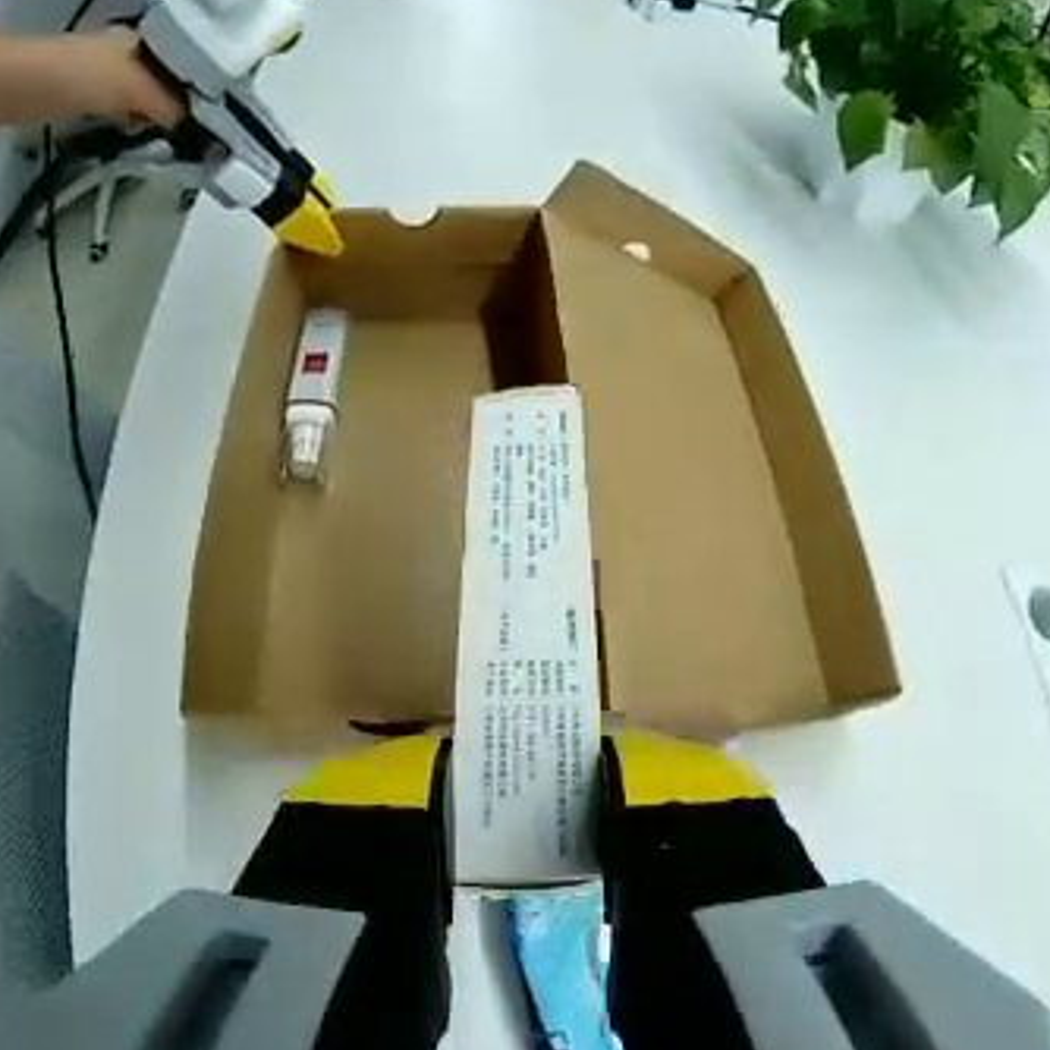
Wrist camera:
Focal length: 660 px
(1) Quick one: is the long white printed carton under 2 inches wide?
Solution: yes
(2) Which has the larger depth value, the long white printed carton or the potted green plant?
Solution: the potted green plant
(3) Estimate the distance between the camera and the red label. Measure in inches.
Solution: ~14.6 inches
